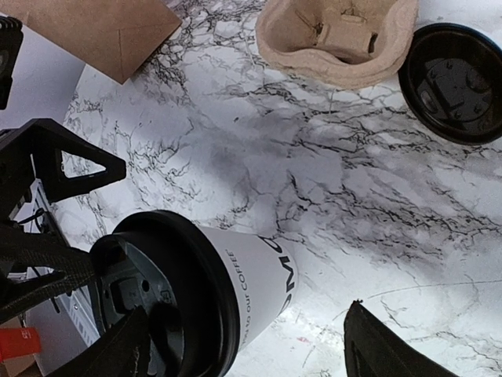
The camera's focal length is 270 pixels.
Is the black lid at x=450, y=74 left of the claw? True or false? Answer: False.
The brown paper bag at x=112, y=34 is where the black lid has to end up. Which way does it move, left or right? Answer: left
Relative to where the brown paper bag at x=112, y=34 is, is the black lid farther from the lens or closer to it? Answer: closer
